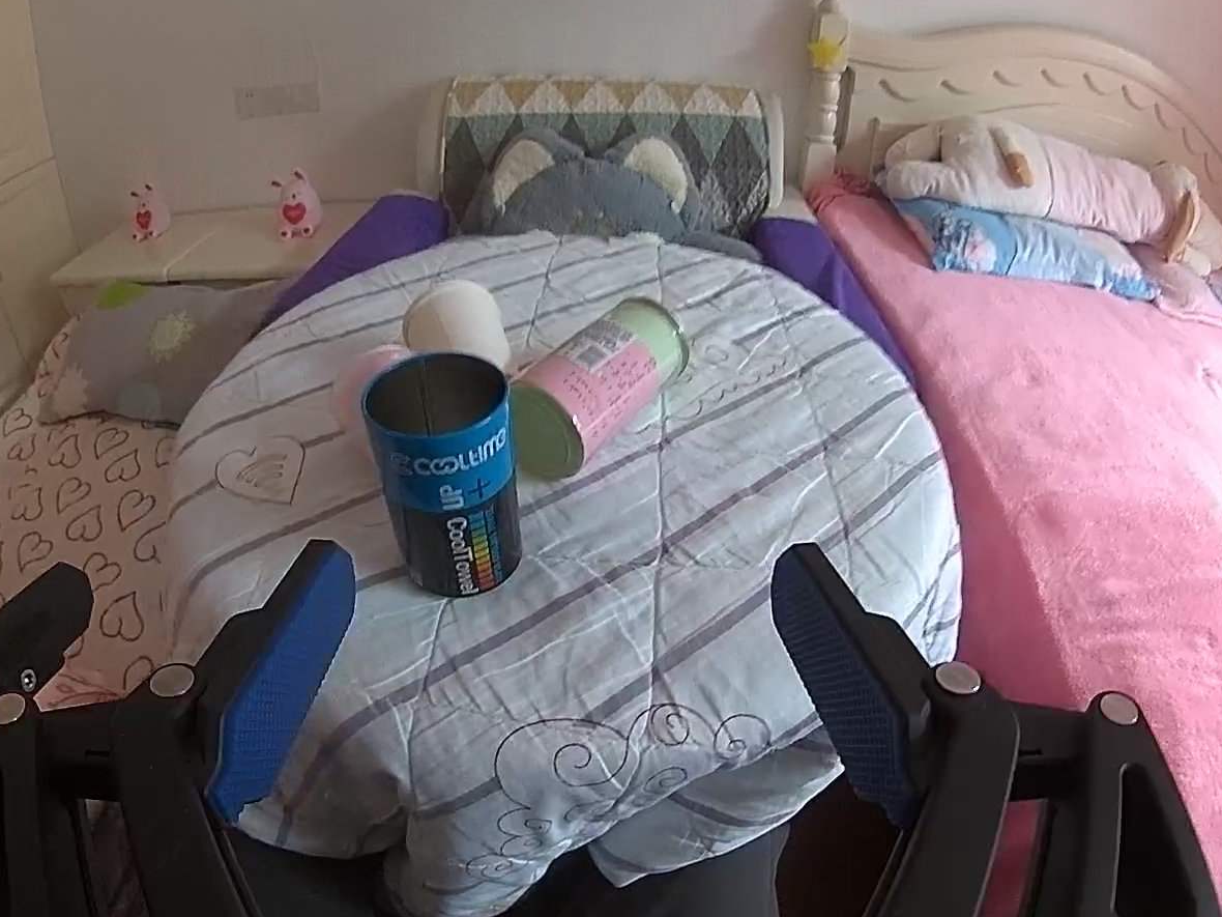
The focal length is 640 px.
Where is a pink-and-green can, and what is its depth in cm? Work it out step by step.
Location: (609, 385)
Opposite edges: (555, 349), (626, 425)
Size in the image = sqrt((626 - 555)^2 + (425 - 349)^2) = 104 px
Real size ≈ 6.2 cm
Depth = focal length * real size / size in the image = 640 * 6.2 / 104 = 38.2 cm
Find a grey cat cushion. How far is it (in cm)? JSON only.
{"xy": [583, 189], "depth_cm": 110.9}
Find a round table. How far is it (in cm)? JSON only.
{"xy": [676, 588], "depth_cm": 31.1}
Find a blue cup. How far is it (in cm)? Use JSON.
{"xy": [451, 479], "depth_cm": 26.4}
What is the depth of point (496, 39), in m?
1.287
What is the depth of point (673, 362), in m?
0.426
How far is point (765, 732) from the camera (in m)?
0.254
